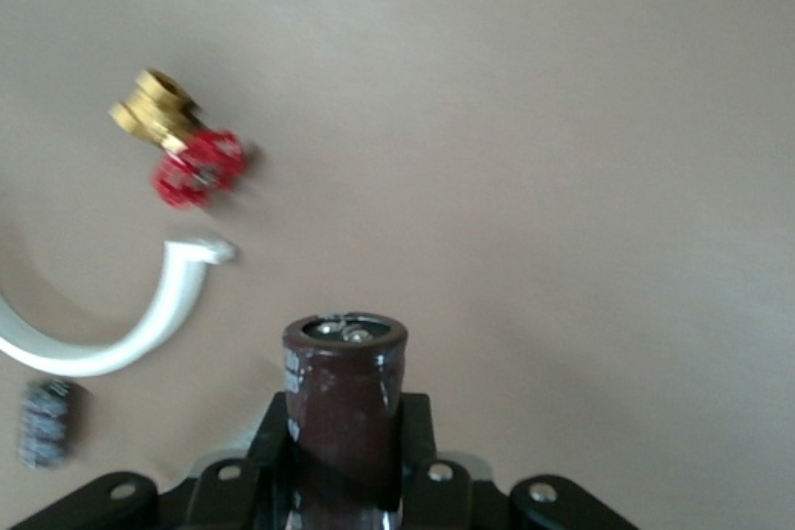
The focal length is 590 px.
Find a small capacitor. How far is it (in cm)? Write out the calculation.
Location: (48, 422)
Opposite edges: (37, 467), (54, 379)
Apparent size = √((54 - 37)² + (467 - 379)²) = 90 px
Physical size ≈ 5.4 cm
Depth = focal length × physical size / apparent size = 590 × 5.4 / 90 = 35.4 cm
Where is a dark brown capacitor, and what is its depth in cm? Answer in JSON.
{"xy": [347, 385], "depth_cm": 13.2}
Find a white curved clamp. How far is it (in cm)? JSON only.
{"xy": [61, 356], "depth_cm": 36.0}
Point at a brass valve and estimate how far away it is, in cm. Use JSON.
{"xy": [182, 138], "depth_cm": 31.8}
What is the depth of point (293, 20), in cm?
32.5
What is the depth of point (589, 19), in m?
0.300
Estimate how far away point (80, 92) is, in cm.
35.1
